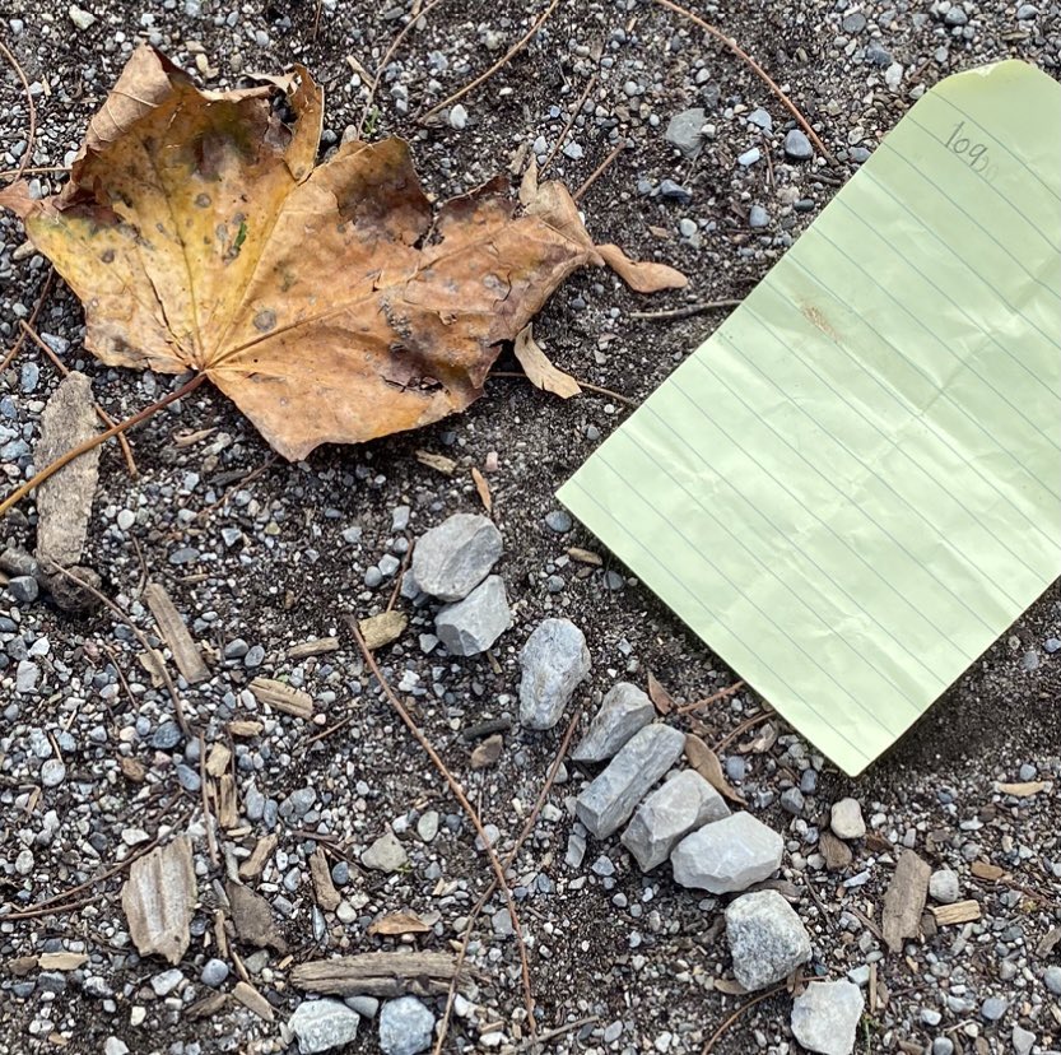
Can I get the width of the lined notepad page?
3 inches
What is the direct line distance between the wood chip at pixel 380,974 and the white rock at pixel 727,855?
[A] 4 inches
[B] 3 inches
B
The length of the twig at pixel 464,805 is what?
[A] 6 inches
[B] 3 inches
B
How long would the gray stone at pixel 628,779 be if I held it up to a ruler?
1 inch
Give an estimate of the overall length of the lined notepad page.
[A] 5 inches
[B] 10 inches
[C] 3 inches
A
